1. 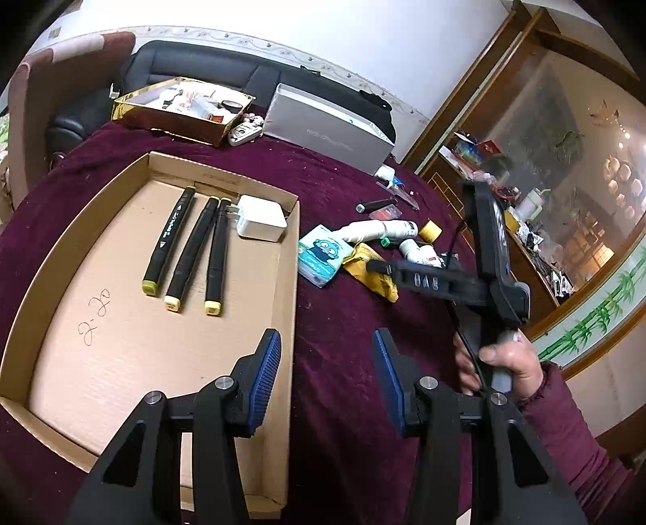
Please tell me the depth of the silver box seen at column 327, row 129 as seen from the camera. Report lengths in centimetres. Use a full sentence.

The depth of the silver box seen at column 327, row 129 is 45.1 centimetres.

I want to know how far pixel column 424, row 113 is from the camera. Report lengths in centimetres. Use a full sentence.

Measured from the camera, pixel column 424, row 113 is 153.4 centimetres away.

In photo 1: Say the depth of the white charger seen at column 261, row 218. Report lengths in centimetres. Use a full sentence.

Seen from the camera, the white charger seen at column 261, row 218 lies at a depth of 24.4 centimetres.

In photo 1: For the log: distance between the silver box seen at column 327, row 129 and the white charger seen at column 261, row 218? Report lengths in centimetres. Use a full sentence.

In the real scene, the silver box seen at column 327, row 129 and the white charger seen at column 261, row 218 are separated by 32.6 centimetres, point to point.

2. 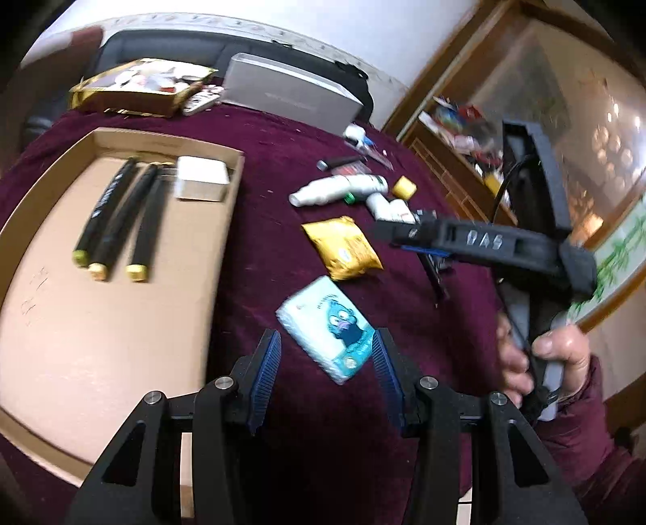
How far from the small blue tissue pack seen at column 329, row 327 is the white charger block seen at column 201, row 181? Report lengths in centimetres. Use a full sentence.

A string stretched from the white charger block seen at column 201, row 181 to the small blue tissue pack seen at column 329, row 327 would measure 17.4 centimetres.

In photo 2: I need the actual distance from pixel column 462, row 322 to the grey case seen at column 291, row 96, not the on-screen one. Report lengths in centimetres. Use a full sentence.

The actual distance between pixel column 462, row 322 and the grey case seen at column 291, row 96 is close to 49.9 centimetres.

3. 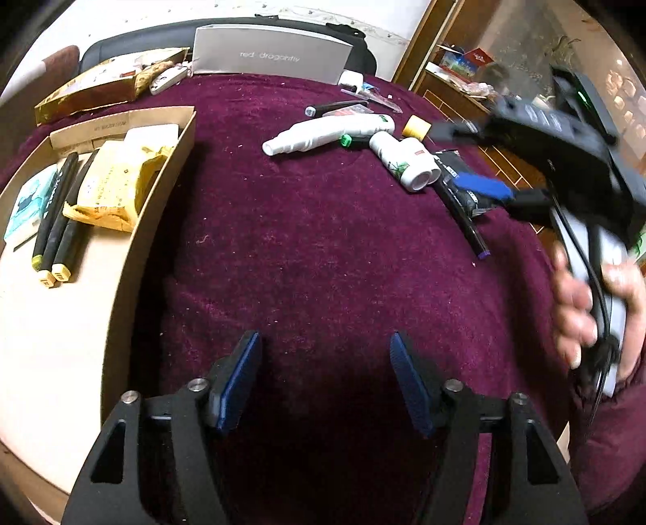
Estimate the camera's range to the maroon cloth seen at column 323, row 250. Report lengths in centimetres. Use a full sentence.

Relative to the camera, the maroon cloth seen at column 323, row 250 sits at a depth of 16.6 centimetres.

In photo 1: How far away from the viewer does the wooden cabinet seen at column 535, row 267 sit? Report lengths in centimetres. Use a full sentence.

The depth of the wooden cabinet seen at column 535, row 267 is 74.6 centimetres.

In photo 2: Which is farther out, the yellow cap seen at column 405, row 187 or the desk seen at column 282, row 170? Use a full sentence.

Out of the yellow cap seen at column 405, row 187 and the desk seen at column 282, row 170, the one further from the camera is the yellow cap.

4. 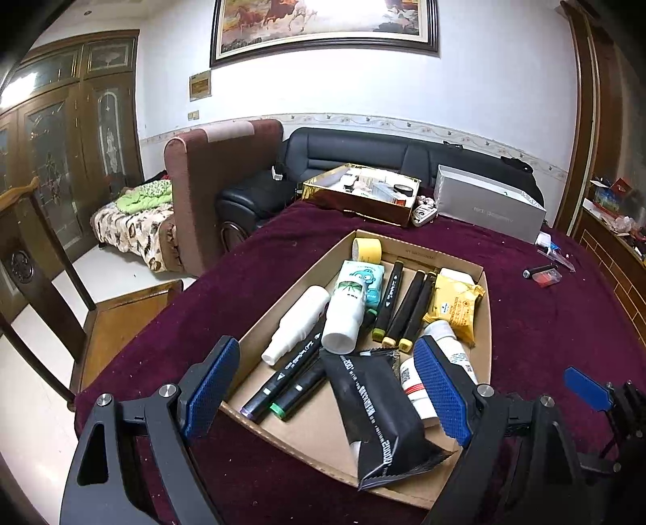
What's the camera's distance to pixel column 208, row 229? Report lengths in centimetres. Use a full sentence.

The camera sees pixel column 208, row 229 at a depth of 130.3 centimetres.

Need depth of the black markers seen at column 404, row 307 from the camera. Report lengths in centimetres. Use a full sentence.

The range from the camera to the black markers seen at column 404, row 307 is 25.8 centimetres.

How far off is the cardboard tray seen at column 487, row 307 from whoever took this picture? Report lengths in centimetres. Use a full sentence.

The camera sees the cardboard tray seen at column 487, row 307 at a depth of 23.5 centimetres.

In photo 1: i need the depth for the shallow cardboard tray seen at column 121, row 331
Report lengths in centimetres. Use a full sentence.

The shallow cardboard tray seen at column 121, row 331 sits 13.4 centimetres from the camera.

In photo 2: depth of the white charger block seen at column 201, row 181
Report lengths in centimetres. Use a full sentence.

Measured from the camera, the white charger block seen at column 201, row 181 is 19.9 centimetres away.

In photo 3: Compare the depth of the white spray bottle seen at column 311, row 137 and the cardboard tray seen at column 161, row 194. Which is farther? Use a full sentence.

Of the white spray bottle seen at column 311, row 137 and the cardboard tray seen at column 161, row 194, the camera is farther from the white spray bottle.

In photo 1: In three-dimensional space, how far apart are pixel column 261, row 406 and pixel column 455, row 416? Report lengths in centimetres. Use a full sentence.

The estimated distance from pixel column 455, row 416 to pixel column 261, row 406 is 6.6 centimetres.

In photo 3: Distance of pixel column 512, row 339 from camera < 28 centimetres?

Yes

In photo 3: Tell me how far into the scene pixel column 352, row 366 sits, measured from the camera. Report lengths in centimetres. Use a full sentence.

From where the picture was taken, pixel column 352, row 366 is about 13.0 centimetres away.

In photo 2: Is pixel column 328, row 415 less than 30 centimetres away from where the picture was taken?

Yes

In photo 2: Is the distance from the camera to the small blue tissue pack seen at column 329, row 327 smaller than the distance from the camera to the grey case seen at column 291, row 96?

Yes

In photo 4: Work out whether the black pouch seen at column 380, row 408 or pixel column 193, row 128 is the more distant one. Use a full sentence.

From the camera's viewpoint, the farther of the black pouch seen at column 380, row 408 and pixel column 193, row 128 is pixel column 193, row 128.

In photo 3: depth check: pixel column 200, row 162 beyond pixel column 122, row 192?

Yes

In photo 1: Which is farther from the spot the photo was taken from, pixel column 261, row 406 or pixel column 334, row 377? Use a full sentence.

Given pixel column 261, row 406 and pixel column 334, row 377, the farther one from the lens is pixel column 334, row 377.

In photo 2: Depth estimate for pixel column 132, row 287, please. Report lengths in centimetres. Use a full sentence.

From where the picture was taken, pixel column 132, row 287 is about 14.1 centimetres away.

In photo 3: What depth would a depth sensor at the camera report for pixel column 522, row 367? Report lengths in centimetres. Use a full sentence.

The z-distance from the camera to pixel column 522, row 367 is 16.8 centimetres.

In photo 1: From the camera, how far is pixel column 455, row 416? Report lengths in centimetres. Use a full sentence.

Looking through the camera, pixel column 455, row 416 is about 5.8 centimetres away.

